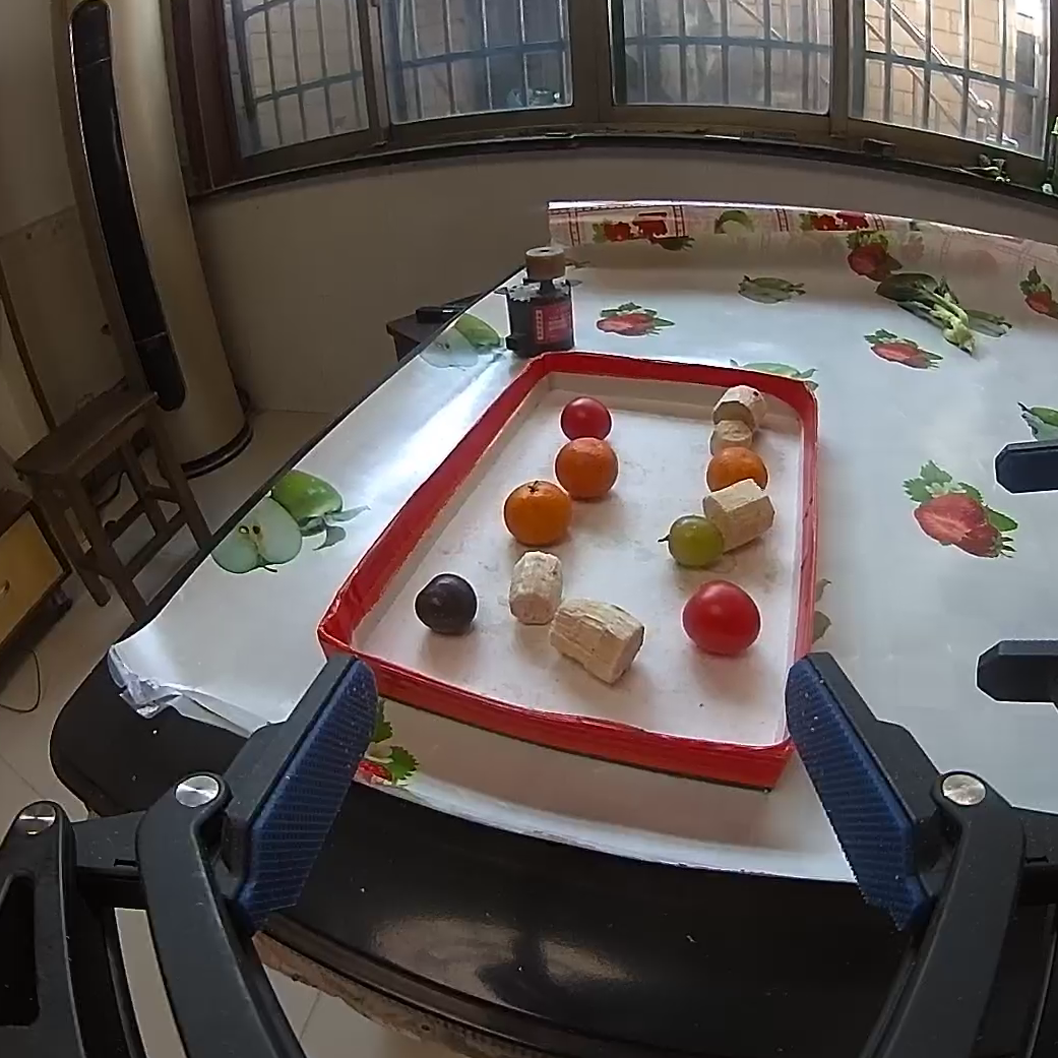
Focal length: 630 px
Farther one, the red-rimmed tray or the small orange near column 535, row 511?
the small orange

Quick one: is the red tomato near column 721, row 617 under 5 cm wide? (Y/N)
Y

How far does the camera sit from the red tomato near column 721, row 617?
25.6 cm

